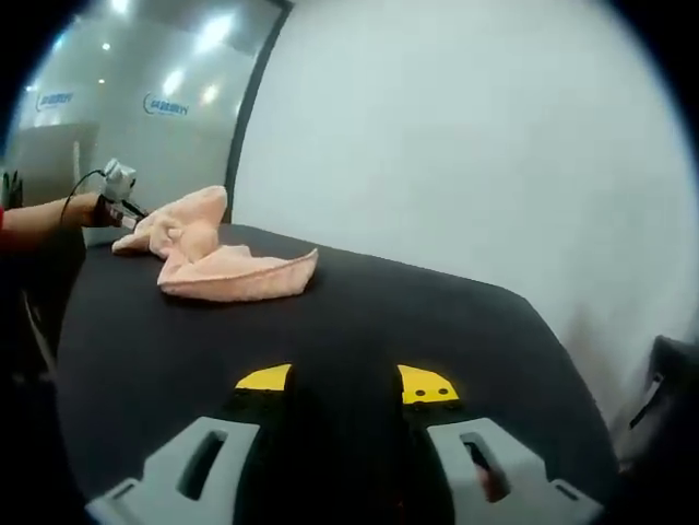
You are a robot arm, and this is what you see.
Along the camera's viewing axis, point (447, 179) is 55.3 cm out.
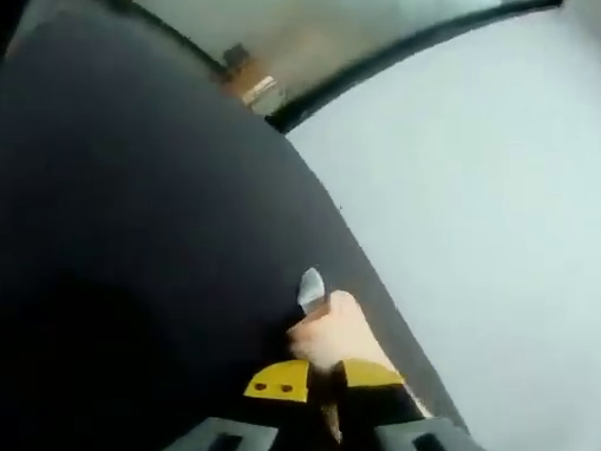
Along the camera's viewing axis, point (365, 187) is 66.2 cm out.
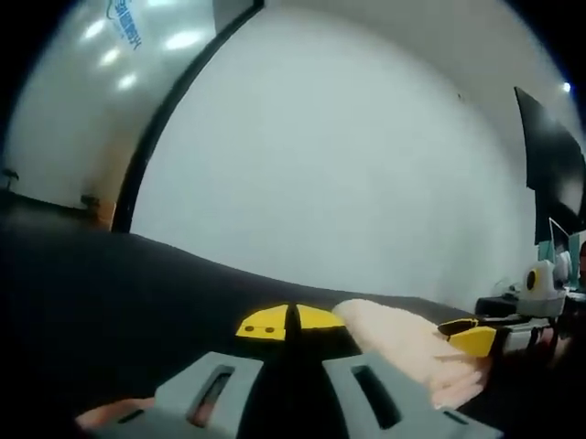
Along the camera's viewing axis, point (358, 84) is 71.0 cm out.
